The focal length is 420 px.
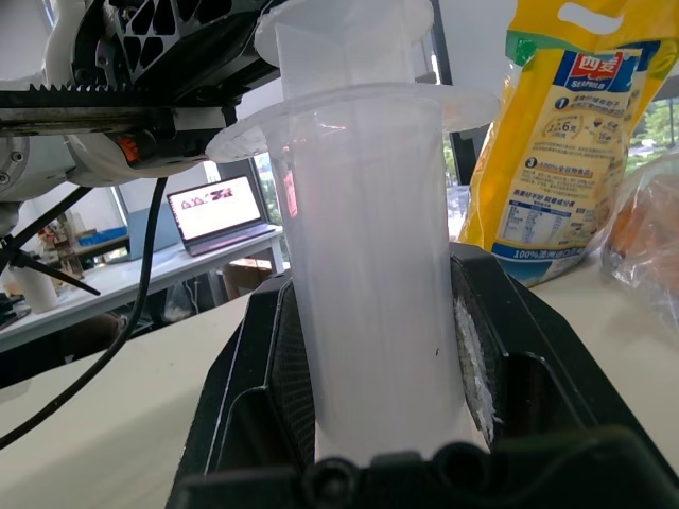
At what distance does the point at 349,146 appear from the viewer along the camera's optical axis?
2.92 inches

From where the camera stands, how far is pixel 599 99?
0.279 meters

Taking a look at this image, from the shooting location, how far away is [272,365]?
6.5 centimetres

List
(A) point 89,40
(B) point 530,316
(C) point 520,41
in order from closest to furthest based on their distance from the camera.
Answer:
(B) point 530,316 < (A) point 89,40 < (C) point 520,41

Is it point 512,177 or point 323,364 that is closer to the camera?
point 323,364

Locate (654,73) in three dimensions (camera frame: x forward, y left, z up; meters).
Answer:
(0.290, -0.223, 0.126)

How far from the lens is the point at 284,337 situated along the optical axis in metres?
0.074

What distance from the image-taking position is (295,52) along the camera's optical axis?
80 mm

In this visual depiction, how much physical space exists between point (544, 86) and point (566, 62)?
0.018m

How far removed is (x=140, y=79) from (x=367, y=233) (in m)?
0.083

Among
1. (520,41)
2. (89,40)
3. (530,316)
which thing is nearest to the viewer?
(530,316)

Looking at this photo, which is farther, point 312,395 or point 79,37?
point 79,37

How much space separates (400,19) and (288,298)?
57mm

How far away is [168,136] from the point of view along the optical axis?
0.134 m

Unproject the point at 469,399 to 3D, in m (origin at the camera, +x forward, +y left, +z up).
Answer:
(0.083, -0.027, -0.029)

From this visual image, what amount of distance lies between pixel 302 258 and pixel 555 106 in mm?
277

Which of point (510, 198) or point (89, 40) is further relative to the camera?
point (510, 198)

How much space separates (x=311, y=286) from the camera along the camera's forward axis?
0.081m

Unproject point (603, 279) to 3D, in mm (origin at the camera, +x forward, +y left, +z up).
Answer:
(324, -209, -20)

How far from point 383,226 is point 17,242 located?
22.2cm

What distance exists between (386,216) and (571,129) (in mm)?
276

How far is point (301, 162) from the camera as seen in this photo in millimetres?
77

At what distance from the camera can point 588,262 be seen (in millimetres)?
356
